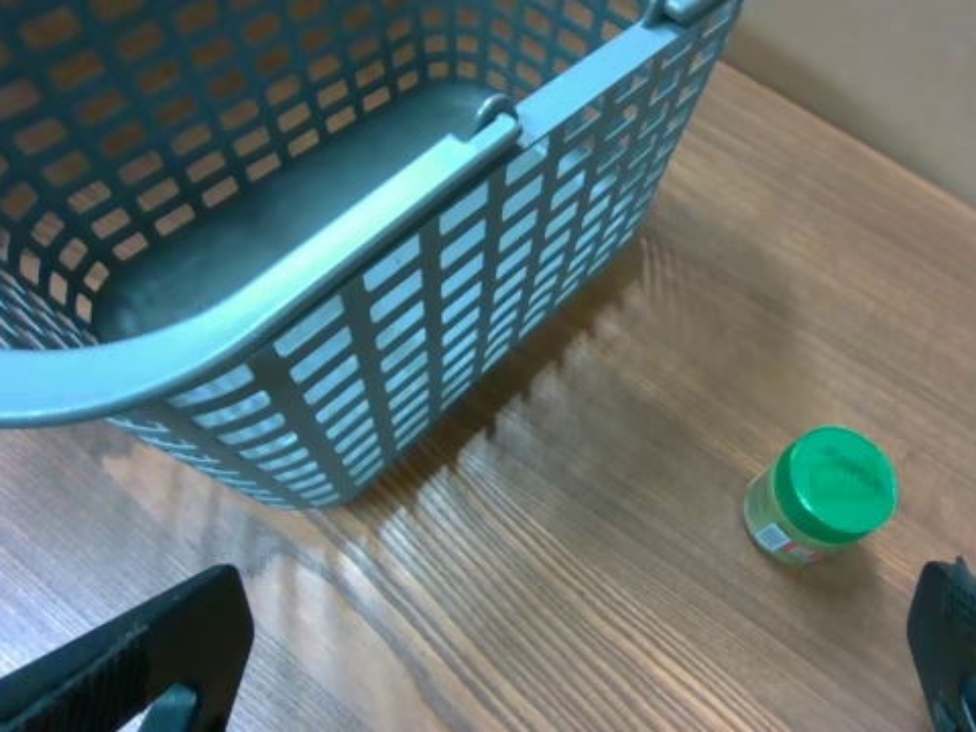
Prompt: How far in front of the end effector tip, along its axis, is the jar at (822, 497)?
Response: approx. 23.4 cm

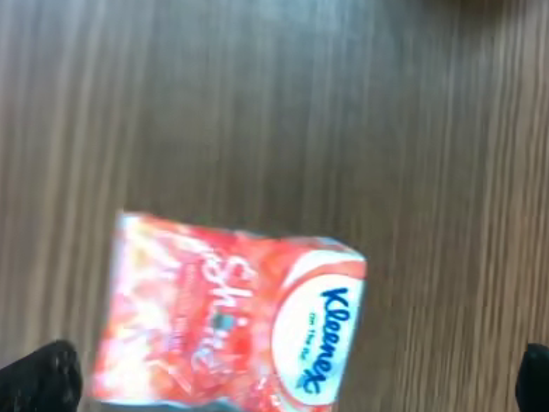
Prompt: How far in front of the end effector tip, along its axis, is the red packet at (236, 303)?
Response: approx. 2.9 cm

